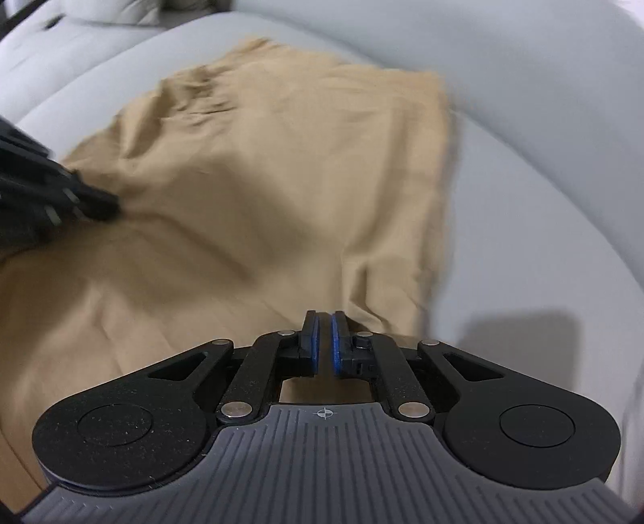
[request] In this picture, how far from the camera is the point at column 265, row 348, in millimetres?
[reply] 93
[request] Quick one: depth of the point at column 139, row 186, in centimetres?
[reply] 19.9
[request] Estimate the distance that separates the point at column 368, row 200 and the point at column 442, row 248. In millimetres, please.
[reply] 62
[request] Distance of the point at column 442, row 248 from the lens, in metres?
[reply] 0.198
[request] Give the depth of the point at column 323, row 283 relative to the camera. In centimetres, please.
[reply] 16.3
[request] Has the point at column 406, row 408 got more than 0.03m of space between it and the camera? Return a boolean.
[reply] true
